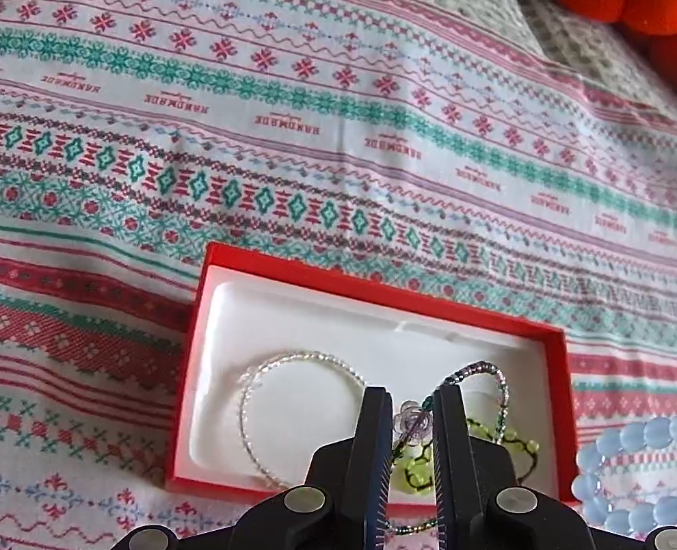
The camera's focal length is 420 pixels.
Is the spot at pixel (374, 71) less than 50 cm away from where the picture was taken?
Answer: yes
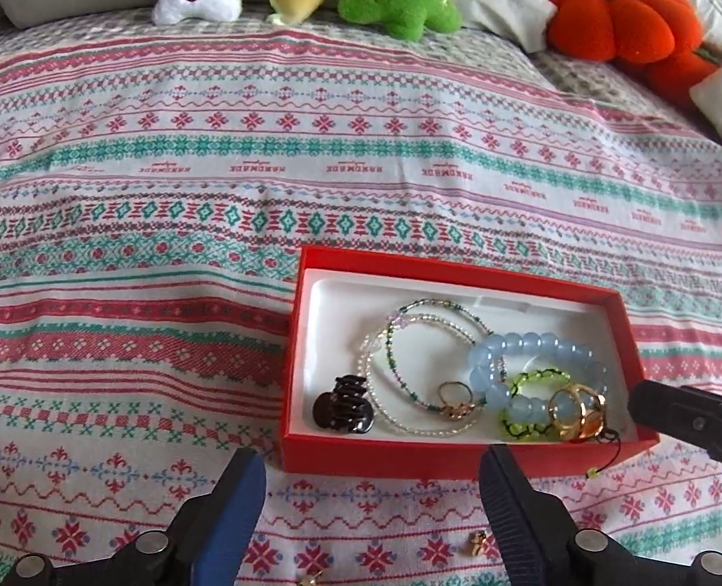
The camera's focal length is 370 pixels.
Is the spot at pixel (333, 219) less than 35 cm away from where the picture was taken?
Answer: yes
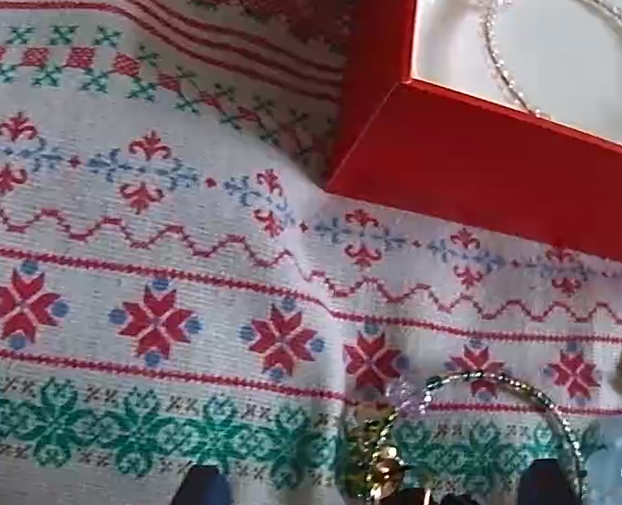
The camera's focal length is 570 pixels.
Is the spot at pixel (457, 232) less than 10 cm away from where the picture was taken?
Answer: no
